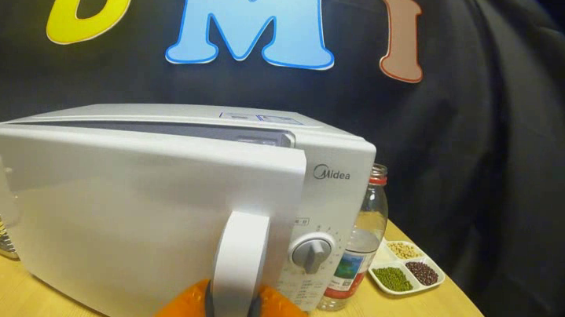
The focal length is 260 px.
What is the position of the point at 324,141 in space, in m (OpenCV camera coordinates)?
(0.031, -0.014, 0.187)

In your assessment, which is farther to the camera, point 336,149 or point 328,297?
point 328,297

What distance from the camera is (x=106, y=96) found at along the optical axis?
0.470 metres

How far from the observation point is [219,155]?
0.371 ft

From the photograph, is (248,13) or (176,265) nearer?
(176,265)

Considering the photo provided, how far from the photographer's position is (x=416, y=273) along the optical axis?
1.178 ft

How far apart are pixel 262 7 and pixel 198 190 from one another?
525 mm

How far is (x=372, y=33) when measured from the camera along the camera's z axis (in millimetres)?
502

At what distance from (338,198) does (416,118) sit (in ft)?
1.608

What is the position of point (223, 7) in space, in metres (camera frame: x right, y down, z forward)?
(-0.105, -0.380, 0.457)

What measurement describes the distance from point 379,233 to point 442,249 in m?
0.631

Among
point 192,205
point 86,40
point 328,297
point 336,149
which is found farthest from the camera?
point 86,40

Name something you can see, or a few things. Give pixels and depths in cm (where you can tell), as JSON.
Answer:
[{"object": "clear plastic bottle", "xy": [361, 243]}, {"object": "grey dial", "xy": [312, 253], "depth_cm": 21.5}, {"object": "microwave door", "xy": [139, 220], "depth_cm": 12.3}, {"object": "white divided dish", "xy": [405, 269], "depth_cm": 36.5}]

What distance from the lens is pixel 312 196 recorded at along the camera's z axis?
0.199 m

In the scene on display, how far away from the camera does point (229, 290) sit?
10.2 centimetres

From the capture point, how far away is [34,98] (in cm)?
41.8

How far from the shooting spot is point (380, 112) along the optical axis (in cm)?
55.5

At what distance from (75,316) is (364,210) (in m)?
0.354
